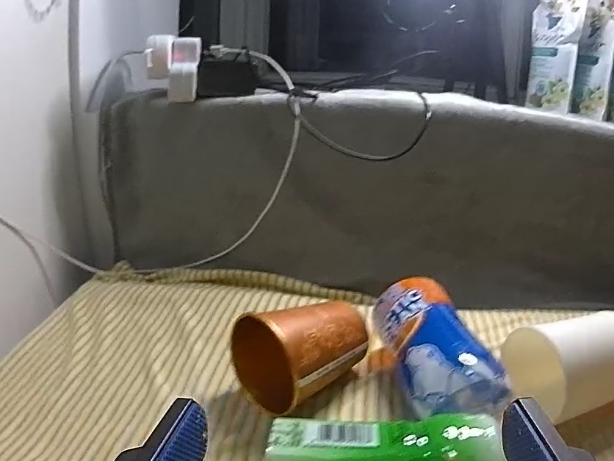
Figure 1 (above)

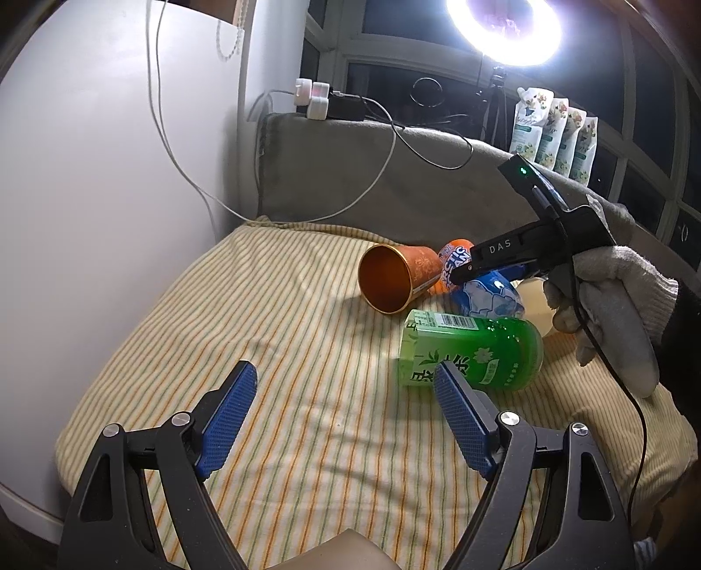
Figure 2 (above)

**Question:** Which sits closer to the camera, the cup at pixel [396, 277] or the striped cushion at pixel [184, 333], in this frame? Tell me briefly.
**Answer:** The striped cushion, it seems.

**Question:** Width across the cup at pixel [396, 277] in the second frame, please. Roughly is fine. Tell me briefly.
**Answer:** I'd say 9 cm.

